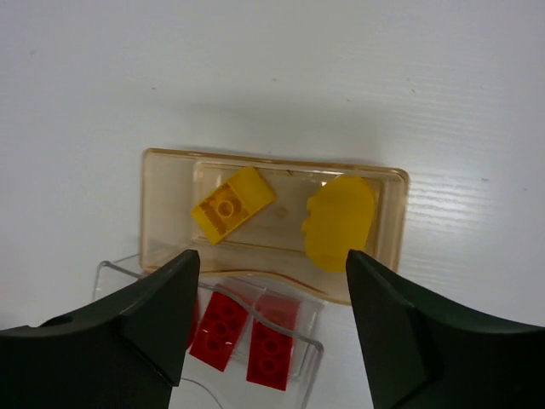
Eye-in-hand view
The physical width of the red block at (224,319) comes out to 3.1 cm.
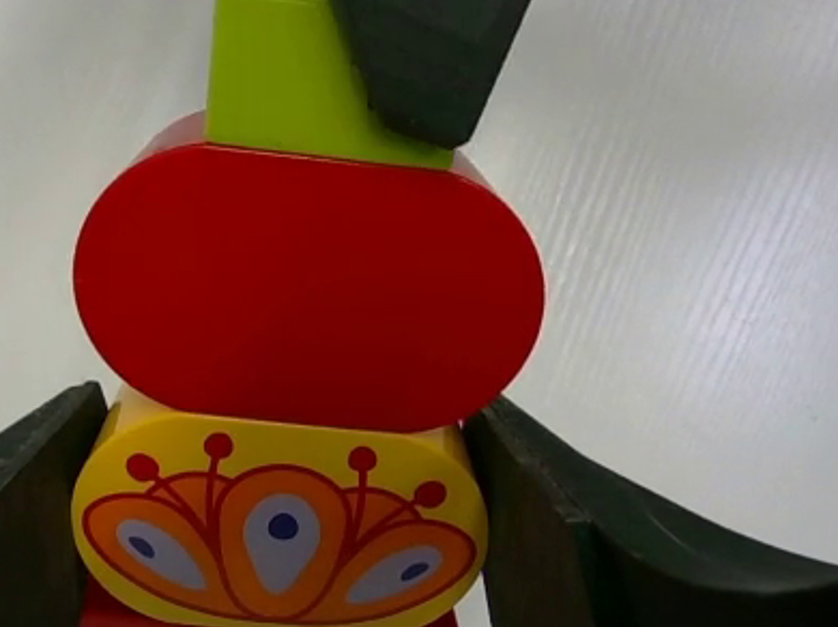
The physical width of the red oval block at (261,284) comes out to 3.7 cm.
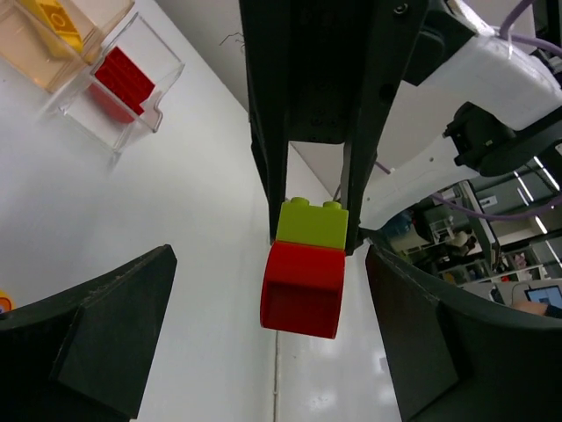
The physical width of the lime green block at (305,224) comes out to 1.9 cm.
